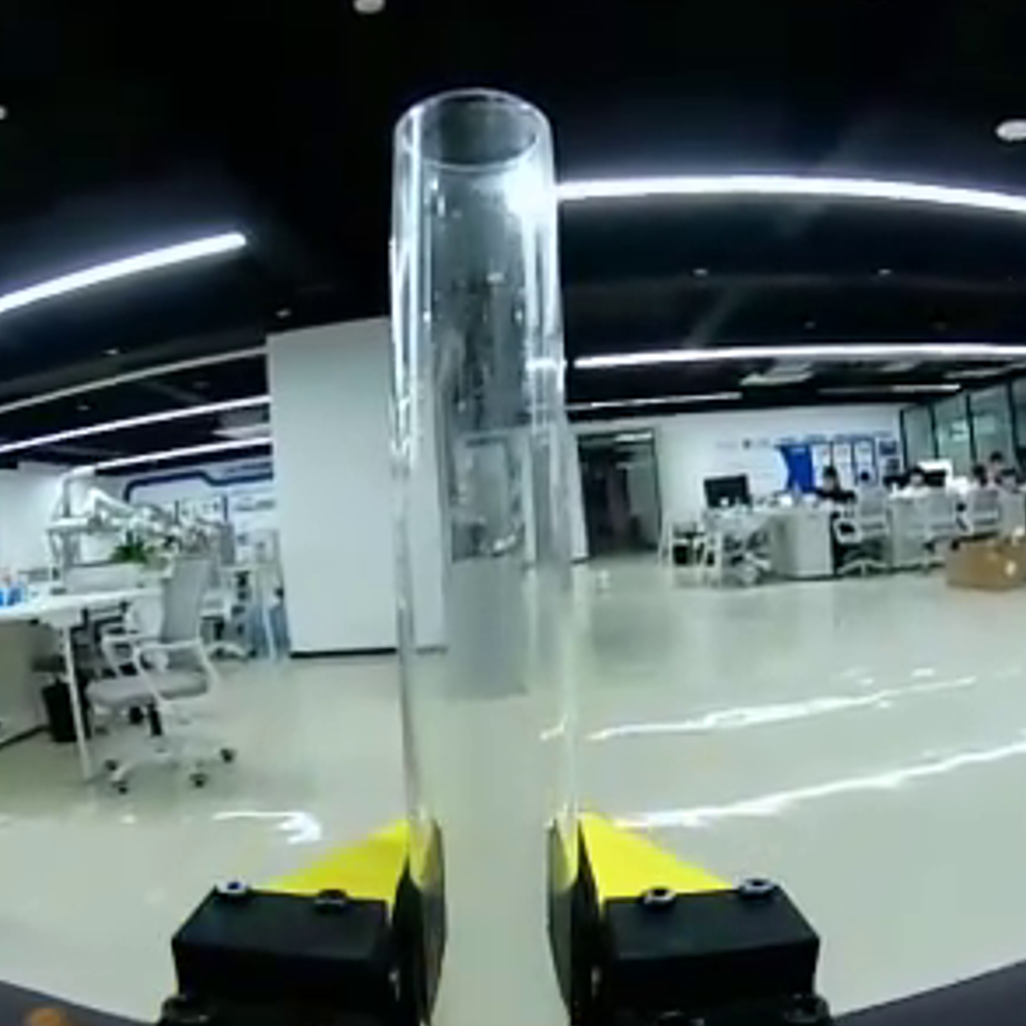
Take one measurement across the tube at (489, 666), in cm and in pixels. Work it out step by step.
Actual size ≈ 2.3 cm
Edge pixels: (401, 668), (569, 665)
Size in pixels = √((569 − 401)² + (668 − 665)²) = 168 px
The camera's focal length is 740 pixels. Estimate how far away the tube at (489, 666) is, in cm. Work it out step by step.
Depth = focal length × actual size ÷ size in pixels = 740 × 2.3 ÷ 168 = 10.1 cm
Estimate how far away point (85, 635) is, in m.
2.95
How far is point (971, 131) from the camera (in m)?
2.87
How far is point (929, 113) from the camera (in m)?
2.80
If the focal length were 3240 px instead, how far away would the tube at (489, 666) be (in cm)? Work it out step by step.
Depth = focal length × actual size ÷ size in pixels = 3240 × 2.3 ÷ 168 = 44.4 cm
